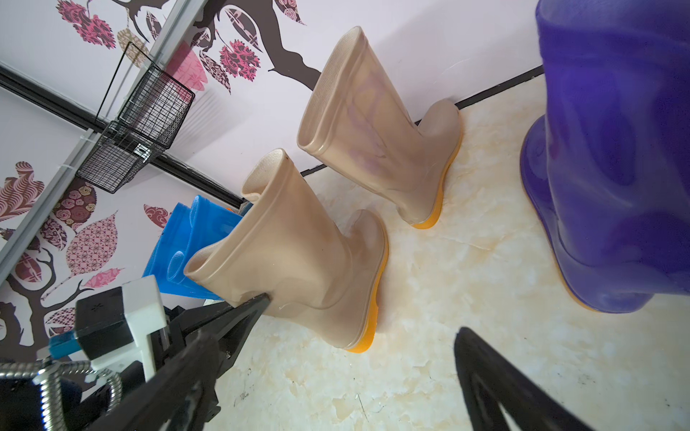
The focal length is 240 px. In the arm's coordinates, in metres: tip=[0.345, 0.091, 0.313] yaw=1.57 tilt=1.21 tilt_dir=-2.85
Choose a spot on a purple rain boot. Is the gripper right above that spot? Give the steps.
Purple rain boot: at (605, 157)
Going straight down, the gripper lands at: (494, 386)
Offset right in the picture ≈ 0.134 m
Offset up in the picture ≈ 0.098 m
Picture right, in the arm's axes = (cos(yaw), sin(yaw)) = (cos(1.57), sin(1.57)) = (0.001, 1.000)
Picture up, in the arm's axes = (-sin(yaw), cos(yaw)) = (-1.000, 0.001)
Move = offset right × picture right + offset up × picture up = 0.134 × (0.001, 1.000) + 0.098 × (-1.000, 0.001) = (-0.098, 0.134) m
Target = tip + move = (0.345, 0.091) + (-0.098, 0.134) = (0.247, 0.225) m
Distance to move = √((-0.098)² + 0.134²) = 0.166 m
Lined up (within 0.02 m)? 0.166 ≥ 0.02, so no
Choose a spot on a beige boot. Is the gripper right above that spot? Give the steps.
Beige boot: at (360, 133)
Going straight down, the gripper lands at: (494, 386)
Offset right in the picture ≈ -0.020 m
Offset up in the picture ≈ 0.211 m
Picture right, in the arm's axes = (cos(yaw), sin(yaw)) = (cos(1.57), sin(1.57)) = (0.001, 1.000)
Picture up, in the arm's axes = (-sin(yaw), cos(yaw)) = (-1.000, 0.001)
Move = offset right × picture right + offset up × picture up = -0.020 × (0.001, 1.000) + 0.211 × (-1.000, 0.001) = (-0.211, -0.020) m
Target = tip + move = (0.345, 0.091) + (-0.211, -0.020) = (0.134, 0.071) m
Distance to move = √((-0.211)² + (-0.020)²) = 0.212 m
Lined up (within 0.02 m)? 0.212 ≥ 0.02, so no
